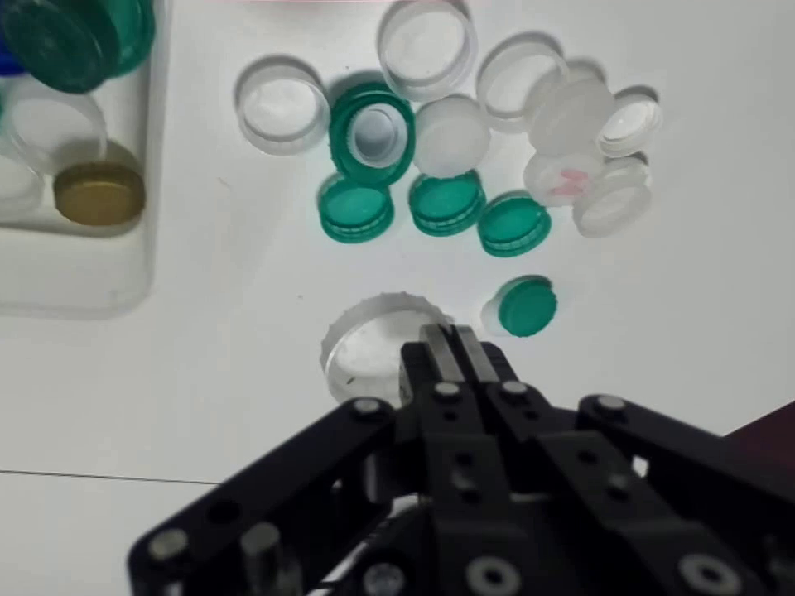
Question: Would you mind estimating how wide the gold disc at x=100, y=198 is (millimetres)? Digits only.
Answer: 38

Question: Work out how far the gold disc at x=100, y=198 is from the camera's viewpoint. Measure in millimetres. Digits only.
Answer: 253

